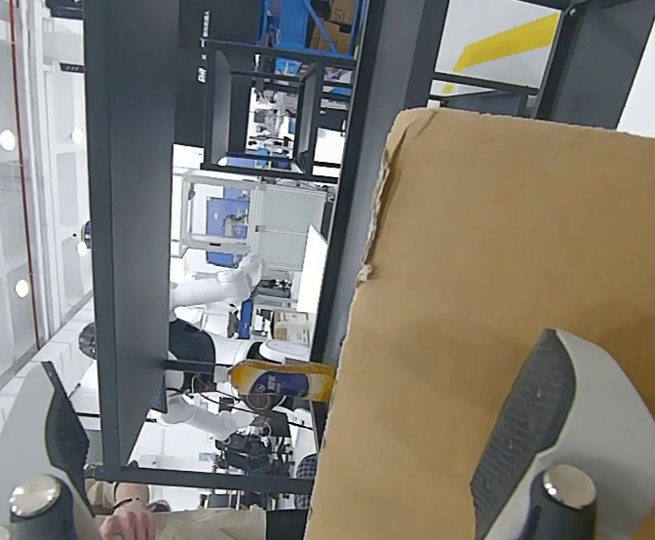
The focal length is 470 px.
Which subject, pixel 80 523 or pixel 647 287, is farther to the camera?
pixel 647 287

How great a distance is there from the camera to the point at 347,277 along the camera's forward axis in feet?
2.54

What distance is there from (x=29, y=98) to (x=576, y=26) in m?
4.98

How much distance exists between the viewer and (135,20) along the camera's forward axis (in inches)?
22.17

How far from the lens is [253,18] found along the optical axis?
280.2 cm

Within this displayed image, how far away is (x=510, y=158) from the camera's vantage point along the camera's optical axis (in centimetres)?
11.4

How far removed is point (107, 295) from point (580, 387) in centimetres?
57.1

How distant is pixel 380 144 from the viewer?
0.61 metres

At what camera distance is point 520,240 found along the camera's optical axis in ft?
0.37

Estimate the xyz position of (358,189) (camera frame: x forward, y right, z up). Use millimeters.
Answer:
(740, 48, 118)

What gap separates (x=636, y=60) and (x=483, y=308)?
759 mm

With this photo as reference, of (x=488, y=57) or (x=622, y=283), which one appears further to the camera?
(x=488, y=57)

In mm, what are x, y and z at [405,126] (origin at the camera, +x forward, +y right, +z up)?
(126, 21, 37)

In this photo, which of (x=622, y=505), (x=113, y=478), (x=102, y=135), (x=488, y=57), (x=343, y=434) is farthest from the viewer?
(x=488, y=57)

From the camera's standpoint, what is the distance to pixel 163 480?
702 millimetres

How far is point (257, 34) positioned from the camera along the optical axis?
2814mm

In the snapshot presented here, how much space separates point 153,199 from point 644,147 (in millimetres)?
693

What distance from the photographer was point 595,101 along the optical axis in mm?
765

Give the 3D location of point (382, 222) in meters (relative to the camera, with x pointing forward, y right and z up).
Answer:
(0.132, 0.015, 0.012)

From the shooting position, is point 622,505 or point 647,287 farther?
point 647,287

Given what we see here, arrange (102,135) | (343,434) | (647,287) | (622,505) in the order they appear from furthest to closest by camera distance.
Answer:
(102,135), (343,434), (647,287), (622,505)

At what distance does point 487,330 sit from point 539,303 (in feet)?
0.04

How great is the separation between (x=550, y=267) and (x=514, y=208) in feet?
0.05
